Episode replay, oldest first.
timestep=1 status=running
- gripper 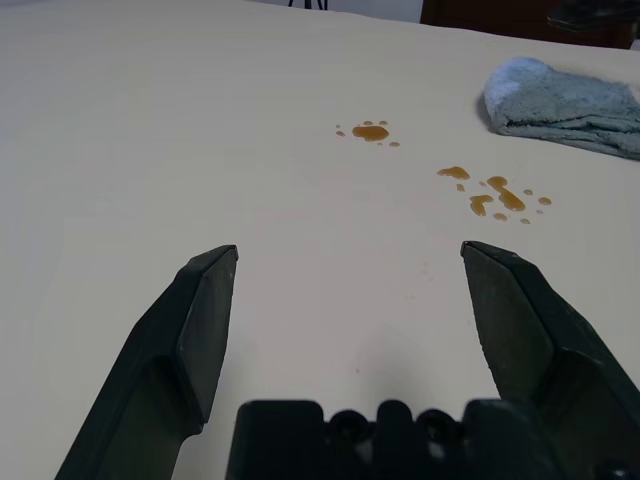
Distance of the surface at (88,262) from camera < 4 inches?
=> No
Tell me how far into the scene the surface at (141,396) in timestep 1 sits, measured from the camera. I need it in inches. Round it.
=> 3 inches
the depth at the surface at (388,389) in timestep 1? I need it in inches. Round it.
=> 7 inches
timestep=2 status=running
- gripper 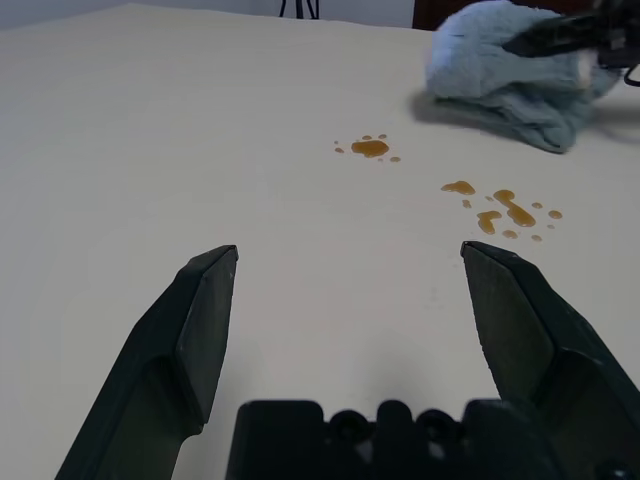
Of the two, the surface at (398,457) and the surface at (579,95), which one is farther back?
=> The surface at (579,95)
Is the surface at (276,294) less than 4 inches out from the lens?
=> No
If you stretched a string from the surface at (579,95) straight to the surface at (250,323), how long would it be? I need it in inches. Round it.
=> 14 inches
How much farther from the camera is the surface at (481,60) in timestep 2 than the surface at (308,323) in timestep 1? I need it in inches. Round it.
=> 7 inches
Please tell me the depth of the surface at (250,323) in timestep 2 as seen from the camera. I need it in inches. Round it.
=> 8 inches
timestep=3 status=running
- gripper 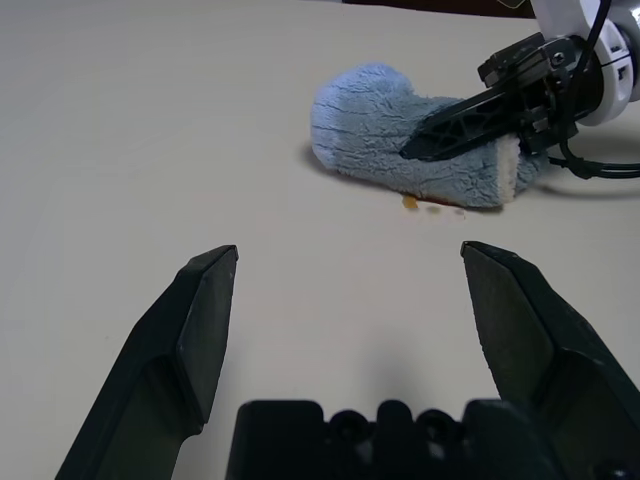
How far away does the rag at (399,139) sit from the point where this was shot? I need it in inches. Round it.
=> 10 inches
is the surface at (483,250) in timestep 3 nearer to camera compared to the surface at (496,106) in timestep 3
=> Yes
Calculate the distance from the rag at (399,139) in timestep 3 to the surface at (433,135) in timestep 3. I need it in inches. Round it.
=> 1 inch
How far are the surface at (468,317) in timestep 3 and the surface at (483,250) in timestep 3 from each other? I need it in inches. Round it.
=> 4 inches
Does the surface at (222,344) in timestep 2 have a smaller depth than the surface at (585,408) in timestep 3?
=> No
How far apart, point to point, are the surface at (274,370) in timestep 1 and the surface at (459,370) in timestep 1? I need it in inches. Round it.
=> 3 inches
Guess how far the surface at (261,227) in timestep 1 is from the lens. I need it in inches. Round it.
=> 10 inches
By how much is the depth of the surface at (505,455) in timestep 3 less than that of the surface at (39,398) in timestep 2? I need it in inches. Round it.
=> 4 inches
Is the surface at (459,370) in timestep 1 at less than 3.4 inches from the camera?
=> No
